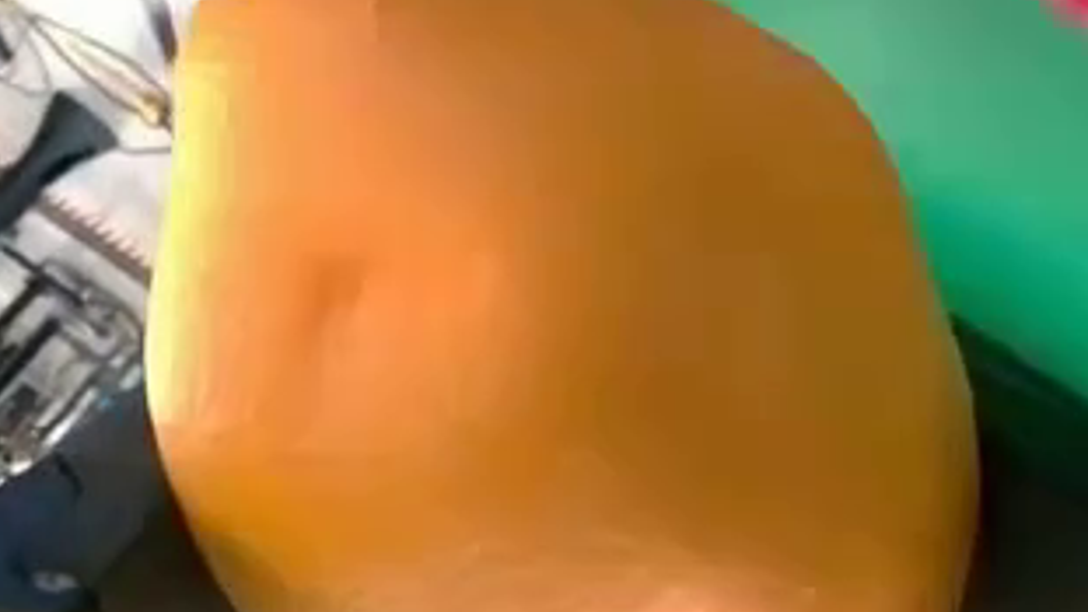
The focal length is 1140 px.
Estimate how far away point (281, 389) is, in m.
0.074
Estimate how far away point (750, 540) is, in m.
0.073
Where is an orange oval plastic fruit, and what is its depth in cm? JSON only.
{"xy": [561, 393], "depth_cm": 7.2}
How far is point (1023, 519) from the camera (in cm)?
7.3
